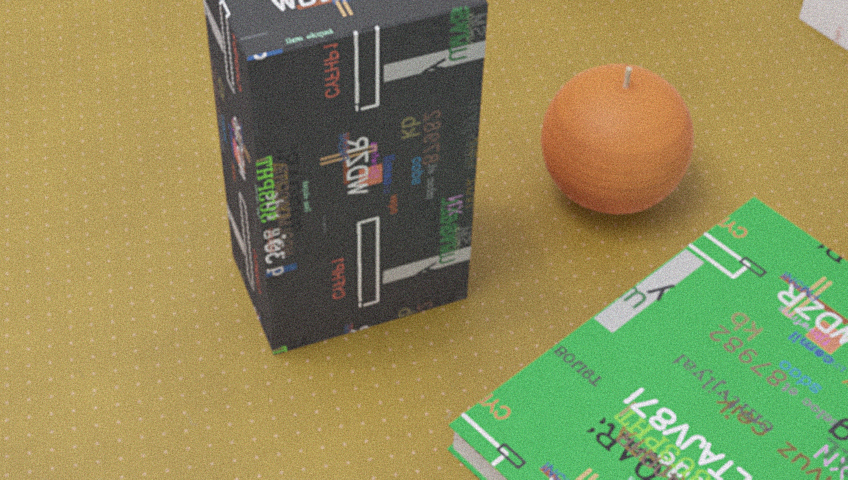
Pixel column 212, row 151 and the box seen at column 347, row 156: which one is nearer to the camera?
[a] the box seen at column 347, row 156 [b] pixel column 212, row 151
a
In the actual world, pixel column 605, row 89 is how far from pixel column 409, row 199?
[a] 115 millimeters [b] 66 millimeters
a
Pixel column 409, row 199 and pixel column 496, row 81: which one is nearer to the camera?
[a] pixel column 496, row 81 [b] pixel column 409, row 199
b
